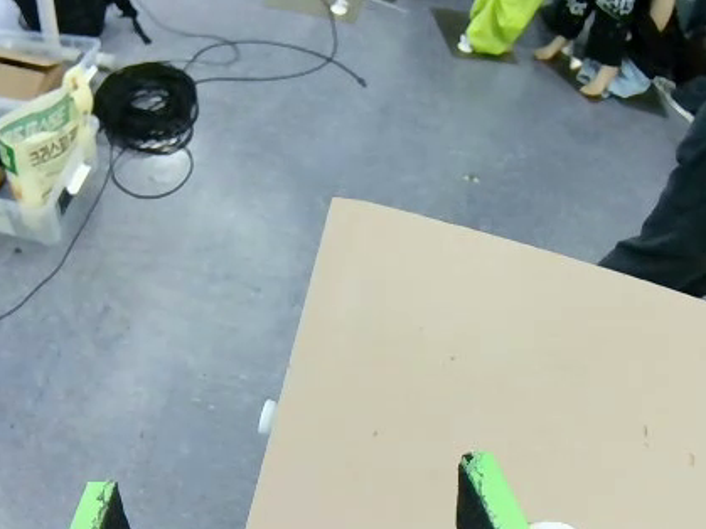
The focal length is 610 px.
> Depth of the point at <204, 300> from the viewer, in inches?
63 in.
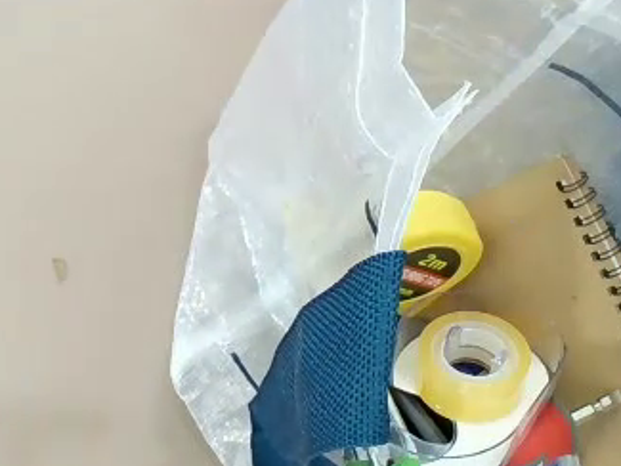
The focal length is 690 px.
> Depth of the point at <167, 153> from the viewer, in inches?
15 in.
